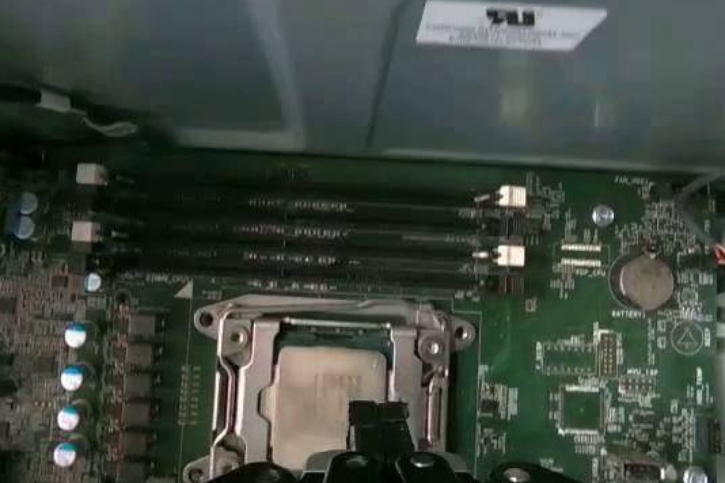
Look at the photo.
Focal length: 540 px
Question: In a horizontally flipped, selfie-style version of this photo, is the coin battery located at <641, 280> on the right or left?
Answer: left

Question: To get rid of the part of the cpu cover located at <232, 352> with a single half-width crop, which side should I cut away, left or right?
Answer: left

